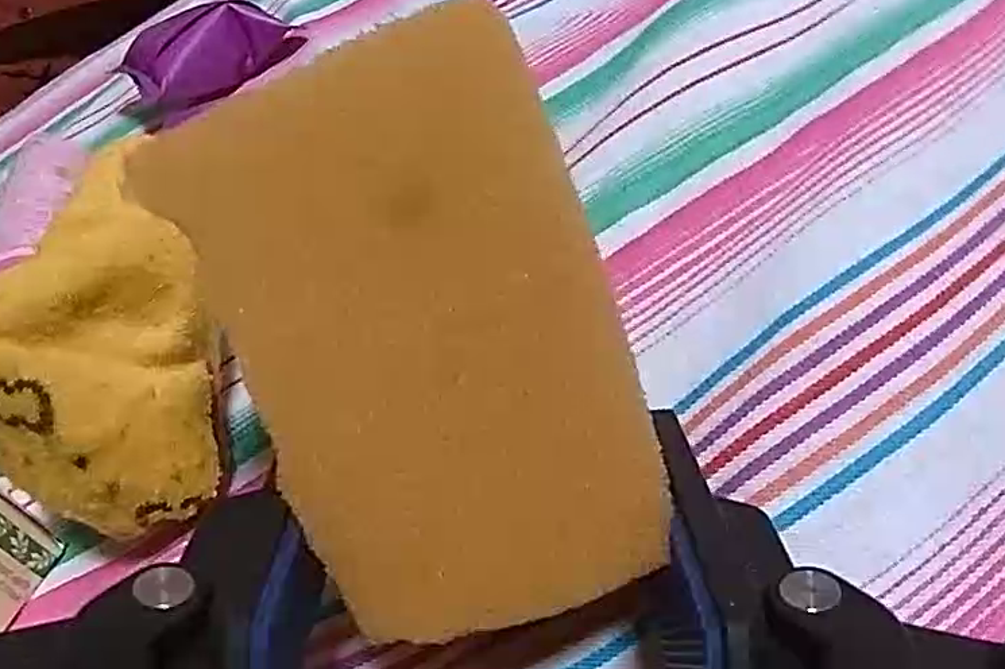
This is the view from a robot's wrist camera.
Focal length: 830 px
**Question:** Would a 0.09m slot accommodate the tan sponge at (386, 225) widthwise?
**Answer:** yes

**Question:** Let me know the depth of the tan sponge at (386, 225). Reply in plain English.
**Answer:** 0.087m.

